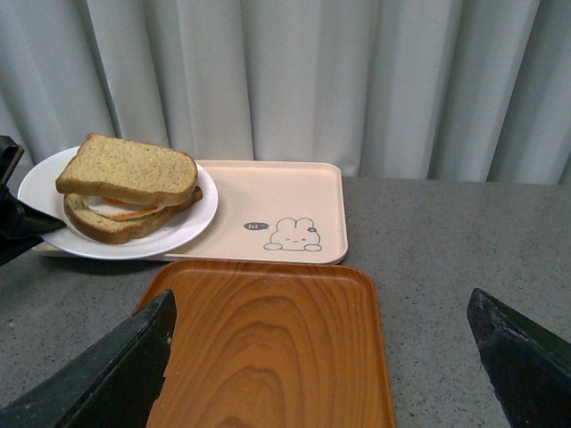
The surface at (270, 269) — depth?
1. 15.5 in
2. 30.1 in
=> 1
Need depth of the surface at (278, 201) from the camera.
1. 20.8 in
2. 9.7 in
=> 1
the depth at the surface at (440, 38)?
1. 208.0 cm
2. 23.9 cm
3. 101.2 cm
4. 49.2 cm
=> 4
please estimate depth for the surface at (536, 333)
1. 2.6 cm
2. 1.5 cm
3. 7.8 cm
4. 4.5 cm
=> 3
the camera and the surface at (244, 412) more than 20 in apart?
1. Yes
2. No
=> 2
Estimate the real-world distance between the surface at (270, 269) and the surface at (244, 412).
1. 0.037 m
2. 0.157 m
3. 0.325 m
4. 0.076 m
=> 2
